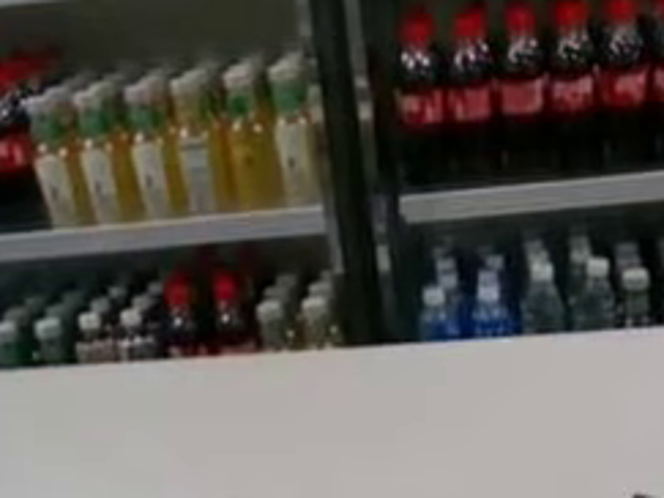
1. How far is it from the spot at [375, 236] over to the spot at [632, 12]?
(1) 3.3 ft (2) 1.6 ft
(2) 1.6 ft
2. Quick one: depth of the spot at [132, 212]?
(1) 7.0 ft (2) 4.8 ft
(2) 4.8 ft
3. Please determine how far apart the spot at [25, 83] and the spot at [550, 61] are.
(1) 4.6 ft (2) 2.7 ft (3) 1.6 ft (4) 0.9 ft
(2) 2.7 ft
4. How far from the camera would you say the spot at [640, 212] is?
(1) 3.5 ft (2) 5.0 ft (3) 7.2 ft
(2) 5.0 ft
5. Give the depth of the spot at [375, 236] relative to the camera.
(1) 4.3 ft (2) 2.5 ft
(1) 4.3 ft
